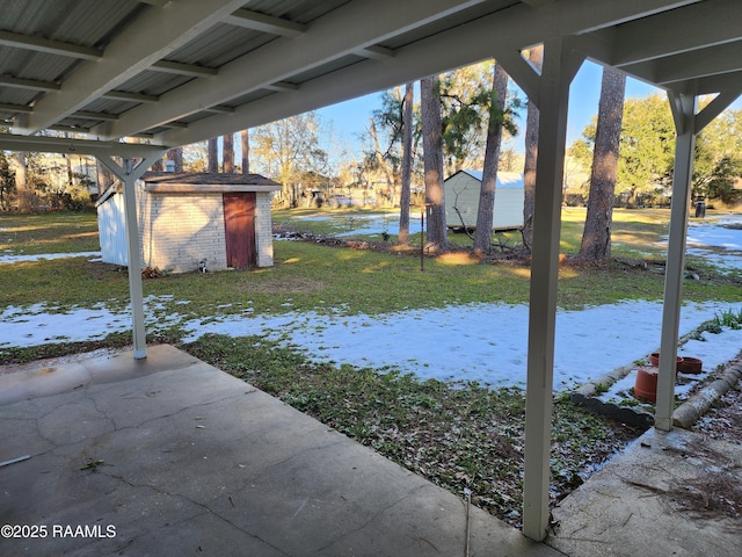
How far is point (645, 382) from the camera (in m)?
4.062
